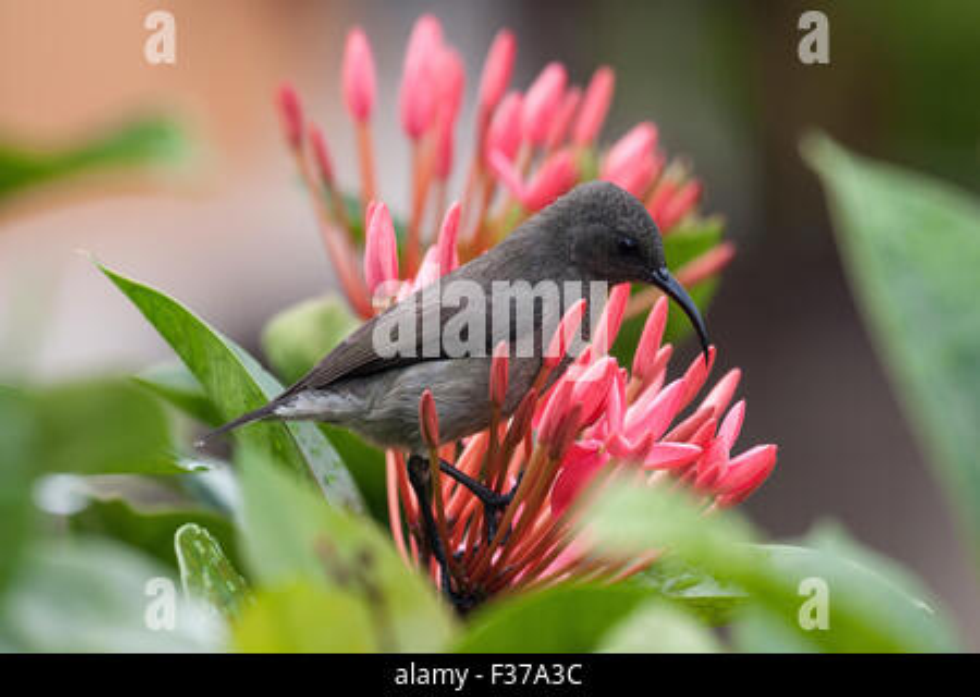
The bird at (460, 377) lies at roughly 43 centimetres from the camera.
